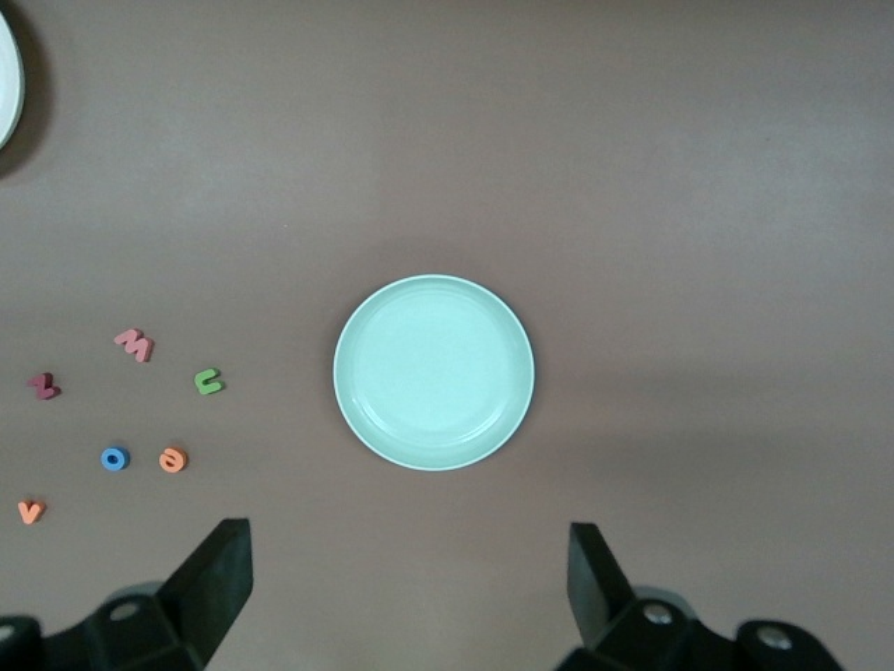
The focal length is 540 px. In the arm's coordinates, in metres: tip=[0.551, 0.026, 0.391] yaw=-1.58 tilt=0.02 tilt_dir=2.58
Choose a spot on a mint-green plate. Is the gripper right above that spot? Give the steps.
Mint-green plate: at (433, 352)
Spot straight below the gripper: (440, 344)
Offset right in the picture ≈ -0.007 m
Offset up in the picture ≈ -0.009 m
Picture right, in the arm's axes = (cos(yaw), sin(yaw)) = (cos(-1.58), sin(-1.58)) = (-0.009, -1.000)
Picture up, in the arm's axes = (-sin(yaw), cos(yaw)) = (1.000, -0.009)
Move = offset right × picture right + offset up × picture up = -0.007 × (-0.009, -1.000) + (-0.009) × (1.000, -0.009) = (-0.009, 0.007) m
New position = tip + move = (0.551, 0.026) + (-0.009, 0.007) = (0.542, 0.033) m
Distance to move = √((-0.009)² + 0.007²) = 0.011 m
Lined up (within 0.02 m)? 0.011 < 0.02, so yes
